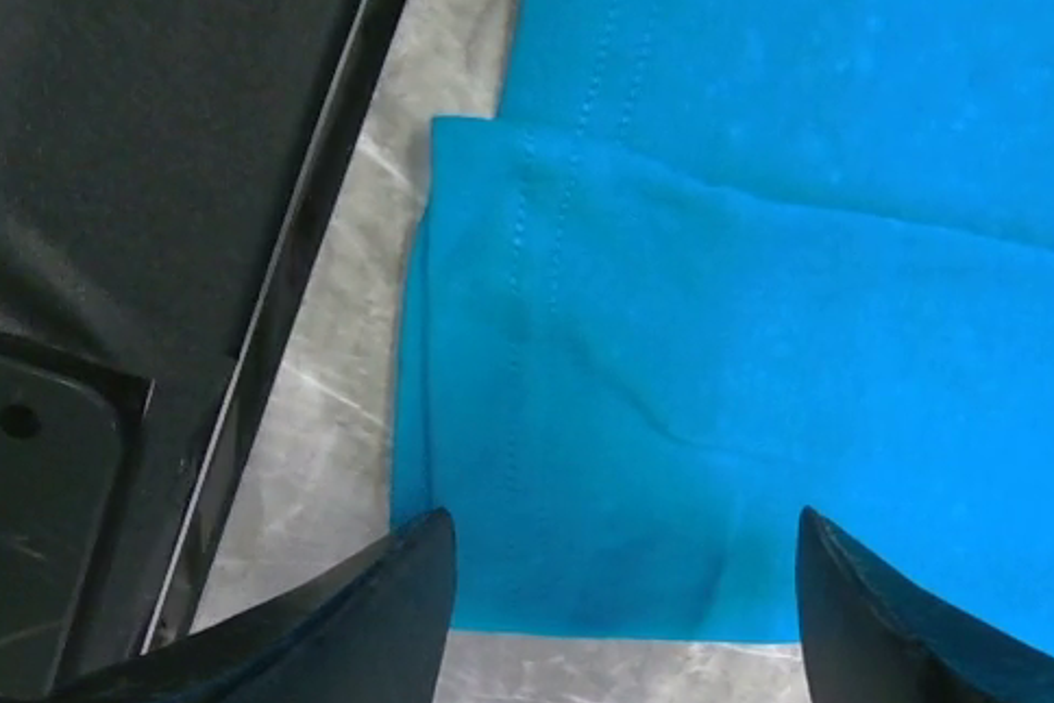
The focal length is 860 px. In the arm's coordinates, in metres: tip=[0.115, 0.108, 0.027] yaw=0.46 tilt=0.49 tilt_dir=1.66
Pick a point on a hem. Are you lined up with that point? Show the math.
Hem: pixel (591, 540)
Going straight down, the gripper lands at: (603, 475)
Error right in the image ≈ -0.003 m
Error up in the image ≈ -0.014 m
Image right, in the arm's axes = (cos(yaw), sin(yaw)) = (cos(0.46), sin(0.46)) = (0.896, 0.444)
Image up, in the arm's axes = (-sin(yaw), cos(yaw)) = (-0.444, 0.896)
Move = error right * image right + error up * image up = -0.003 * (0.896, 0.444) + (-0.014) * (-0.444, 0.896) = (0.004, -0.014) m
Goal = tip + move = (0.115, 0.108) + (0.004, -0.014) = (0.119, 0.094) m
Length of the move = sqrt(0.004^2 + (-0.014)^2) = 0.015 m
Lined up (within 0.02 m)? 0.015 < 0.02, so yes
